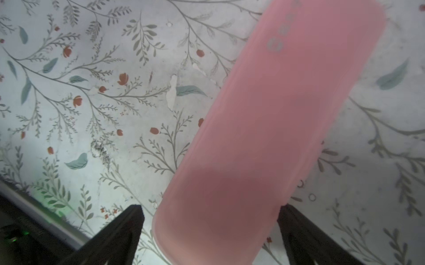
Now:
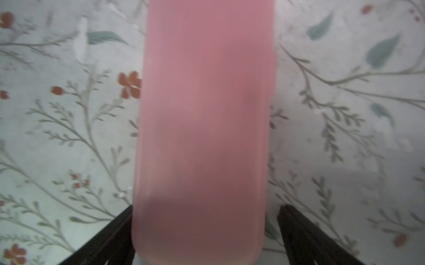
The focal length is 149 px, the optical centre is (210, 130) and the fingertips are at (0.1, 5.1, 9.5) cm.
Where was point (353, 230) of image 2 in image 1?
out of view
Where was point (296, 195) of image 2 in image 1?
[364, 242]
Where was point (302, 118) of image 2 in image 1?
[371, 166]
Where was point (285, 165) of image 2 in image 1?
[352, 211]
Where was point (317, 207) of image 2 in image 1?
[390, 260]
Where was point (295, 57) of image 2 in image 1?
[363, 107]
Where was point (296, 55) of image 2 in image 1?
[364, 104]
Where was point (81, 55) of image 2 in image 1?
[171, 104]
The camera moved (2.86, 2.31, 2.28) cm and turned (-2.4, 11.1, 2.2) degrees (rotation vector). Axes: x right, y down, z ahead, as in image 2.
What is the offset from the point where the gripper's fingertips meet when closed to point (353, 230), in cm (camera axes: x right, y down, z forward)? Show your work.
Match in image 1: out of view, so can't triangulate
Estimated depth ~ 10.0 cm
Right of the camera ~ 9.6 cm
Down from the camera ~ 6.3 cm
Offset = (right, down, depth) - fingertips = (9.6, 6.3, 10.0) - (0.1, 5.1, 9.5) = (9.5, 1.2, 0.5) cm
Between the fingers? no
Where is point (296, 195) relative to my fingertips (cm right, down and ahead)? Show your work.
Match in image 1: (364, 242)
Lens distortion: small
Without the rotation = (364, 242) rotated by (2.4, -11.1, -2.2) degrees = (314, 212)
Parallax in x = 314 - 296 = 18 px
Pixels from centre = 314 - 210 = 104 px
Depth = (focal length * move right - pixels from centre * move ahead) / parallax = (149 * 2.86 - 104 * 2.28) / 18 = (426.14 - 237.12) / 18 = 189.02 / 18 = 10.5 cm
Right of the camera ~ 6.0 cm
Down from the camera ~ 4.2 cm
Offset = (right, down, depth) - fingertips = (6.0, 4.2, 10.5) - (0.1, 5.1, 9.5) = (5.9, -0.9, 1.0) cm
Between the fingers? no
